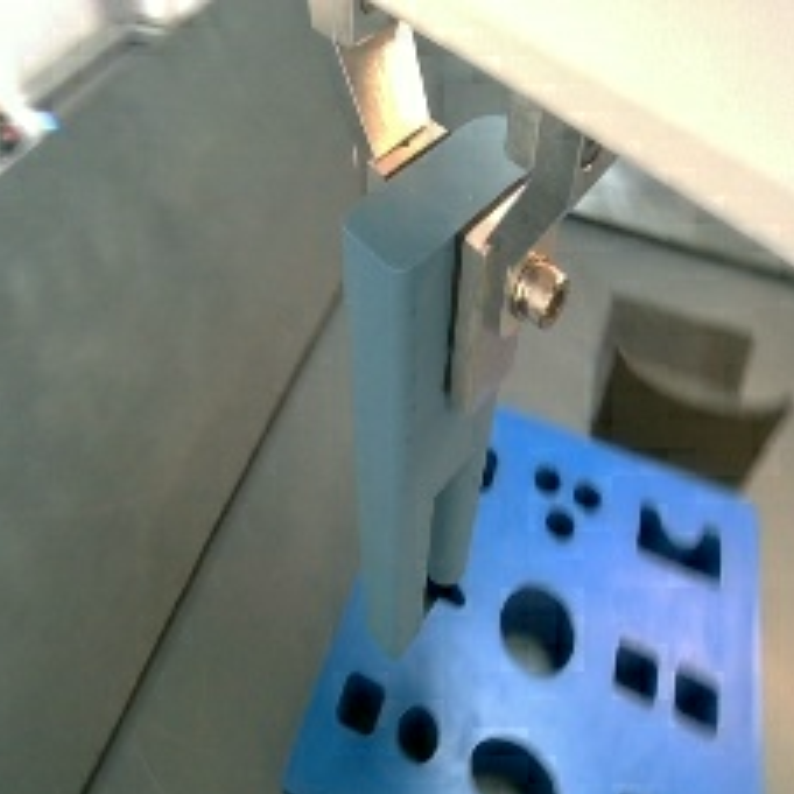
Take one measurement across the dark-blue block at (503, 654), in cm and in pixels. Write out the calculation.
True span ≈ 23.9 cm
Opposite edges: (334, 654), (757, 654)
Span in the image = 757 - 334 = 423 px
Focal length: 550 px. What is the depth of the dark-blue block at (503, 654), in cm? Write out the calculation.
Distance = focal length · true span / span in the image = 550 · 23.9 / 423 = 31.1 cm
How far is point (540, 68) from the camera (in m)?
0.078
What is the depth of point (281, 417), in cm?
45.2
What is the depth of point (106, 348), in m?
0.350
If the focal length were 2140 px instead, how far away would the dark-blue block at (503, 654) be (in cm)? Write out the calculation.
Distance = focal length · true span / span in the image = 2140 · 23.9 / 423 = 120.9 cm
